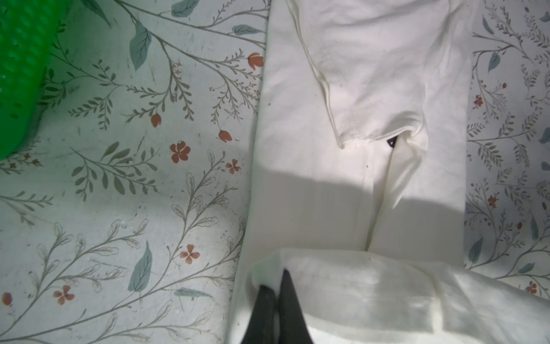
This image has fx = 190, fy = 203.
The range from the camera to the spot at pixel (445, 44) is 217 millimetres.
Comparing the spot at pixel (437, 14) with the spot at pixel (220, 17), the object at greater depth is the spot at pixel (437, 14).
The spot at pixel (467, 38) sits 230 millimetres from the camera.
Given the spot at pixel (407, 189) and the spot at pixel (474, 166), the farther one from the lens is the spot at pixel (474, 166).
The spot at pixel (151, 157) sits 159 millimetres from the camera.
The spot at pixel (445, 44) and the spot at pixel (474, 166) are 135 millimetres apart.
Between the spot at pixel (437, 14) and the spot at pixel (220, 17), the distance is 250 millimetres.
